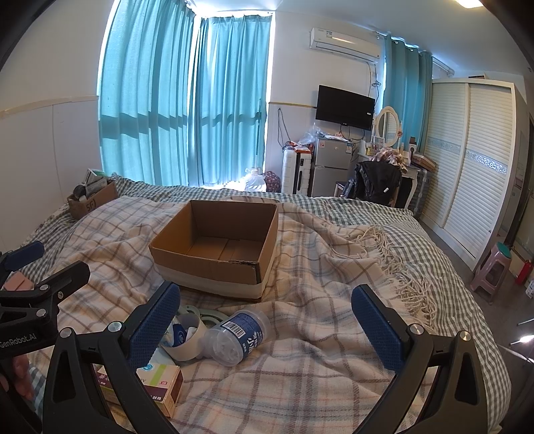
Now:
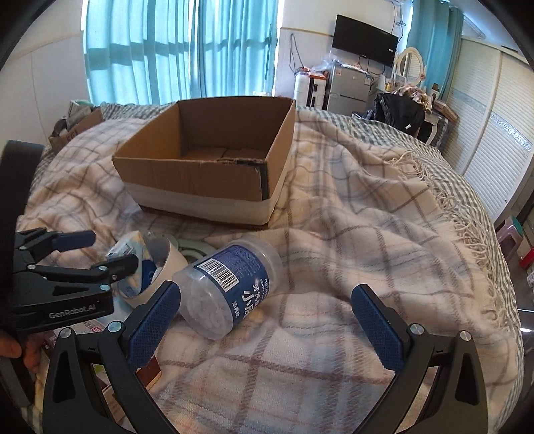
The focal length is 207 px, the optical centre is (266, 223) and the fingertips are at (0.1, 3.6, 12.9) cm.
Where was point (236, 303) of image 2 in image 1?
[244, 344]
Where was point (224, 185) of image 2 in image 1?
[233, 275]
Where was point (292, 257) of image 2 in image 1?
[276, 318]
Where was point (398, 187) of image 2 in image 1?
[353, 264]
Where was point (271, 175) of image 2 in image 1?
[262, 268]
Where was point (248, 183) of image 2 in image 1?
[248, 274]
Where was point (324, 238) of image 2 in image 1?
[297, 305]
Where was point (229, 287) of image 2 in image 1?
[240, 336]
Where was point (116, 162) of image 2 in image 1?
[152, 251]
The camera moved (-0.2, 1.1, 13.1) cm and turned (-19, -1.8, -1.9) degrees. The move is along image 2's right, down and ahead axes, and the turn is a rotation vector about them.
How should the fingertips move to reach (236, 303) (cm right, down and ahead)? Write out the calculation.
In image 1: (244, 344)
Lens distortion: too large to triangulate
Depth by eye ≈ 13.8 cm
Right of the camera ≈ -2.2 cm
Down from the camera ≈ 5.7 cm
From the fingertips = (right, down, depth) - fingertips = (-2.2, 5.7, 13.8) - (0.1, 3.6, 12.9) = (-2.3, 2.1, 0.9) cm
Between the fingers? no
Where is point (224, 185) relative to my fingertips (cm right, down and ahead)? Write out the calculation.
In image 1: (233, 275)
Lens distortion: too large to triangulate
Depth by eye ≈ 20.4 cm
Right of the camera ≈ -4.3 cm
Down from the camera ≈ -3.9 cm
From the fingertips = (right, down, depth) - fingertips = (-4.3, -3.9, 20.4) - (0.1, 3.6, 12.9) = (-4.4, -7.5, 7.5) cm
Between the fingers? no
